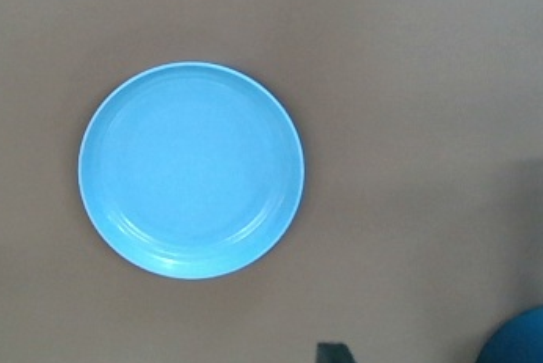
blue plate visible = yes
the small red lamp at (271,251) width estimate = not in the image
